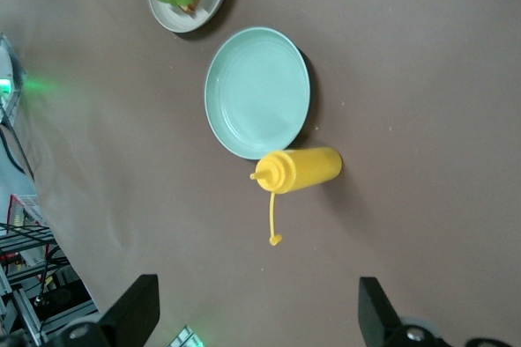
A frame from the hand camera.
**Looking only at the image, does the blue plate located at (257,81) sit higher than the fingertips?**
Yes

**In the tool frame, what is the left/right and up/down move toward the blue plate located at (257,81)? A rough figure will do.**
Left by 3 cm, then up by 14 cm

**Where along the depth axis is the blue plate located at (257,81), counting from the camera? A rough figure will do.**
Around 54 cm

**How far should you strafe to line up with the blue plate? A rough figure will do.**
Left by 3 cm

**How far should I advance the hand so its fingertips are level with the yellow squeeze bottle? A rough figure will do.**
Around 19 cm

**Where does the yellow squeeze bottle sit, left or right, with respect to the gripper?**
Right

